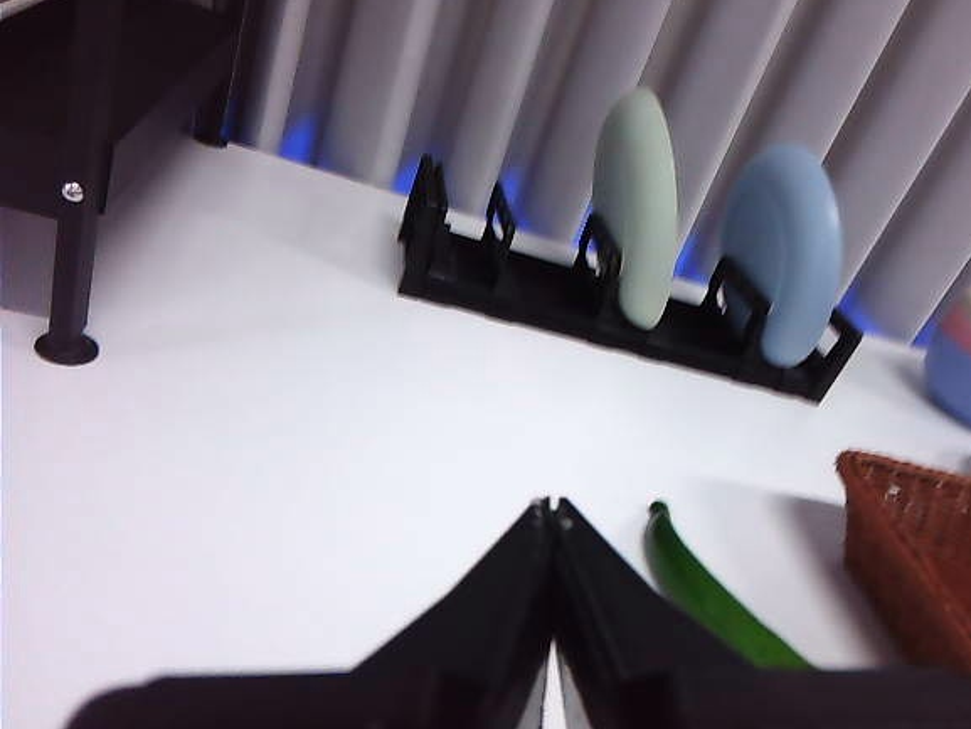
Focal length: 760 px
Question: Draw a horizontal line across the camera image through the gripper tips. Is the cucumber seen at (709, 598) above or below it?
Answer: Below

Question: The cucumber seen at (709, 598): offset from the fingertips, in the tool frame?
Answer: 7.8 centimetres right; 16.6 centimetres down; 20.0 centimetres forward

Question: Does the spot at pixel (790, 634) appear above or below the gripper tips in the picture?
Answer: Below

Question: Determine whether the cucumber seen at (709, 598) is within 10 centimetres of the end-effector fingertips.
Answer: No

